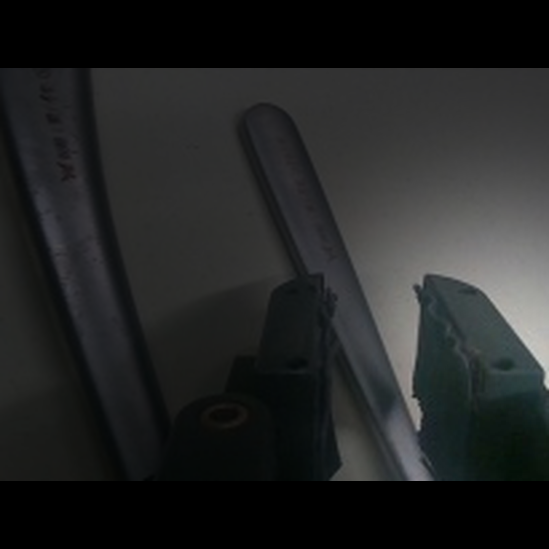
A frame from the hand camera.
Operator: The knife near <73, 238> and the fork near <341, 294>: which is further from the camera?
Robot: The fork.
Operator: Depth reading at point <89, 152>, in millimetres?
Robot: About 105 mm.
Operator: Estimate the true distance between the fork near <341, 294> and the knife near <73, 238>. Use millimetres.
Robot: About 52 mm.
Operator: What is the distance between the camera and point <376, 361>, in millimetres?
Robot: About 116 mm.
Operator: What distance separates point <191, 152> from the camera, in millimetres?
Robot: About 118 mm.
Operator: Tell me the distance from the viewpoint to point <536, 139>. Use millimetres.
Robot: About 175 mm.
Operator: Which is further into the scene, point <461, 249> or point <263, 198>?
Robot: Point <461, 249>.
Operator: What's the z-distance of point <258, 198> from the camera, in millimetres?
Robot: About 121 mm.
